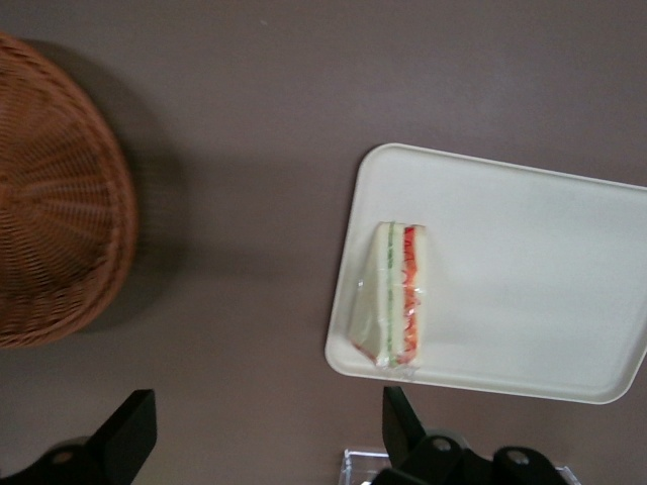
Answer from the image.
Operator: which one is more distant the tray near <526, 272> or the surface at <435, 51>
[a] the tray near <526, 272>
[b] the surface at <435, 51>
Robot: [a]
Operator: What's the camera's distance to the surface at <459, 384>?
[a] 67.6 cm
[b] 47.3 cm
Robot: [b]
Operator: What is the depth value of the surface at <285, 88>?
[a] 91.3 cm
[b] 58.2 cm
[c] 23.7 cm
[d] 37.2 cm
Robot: [d]
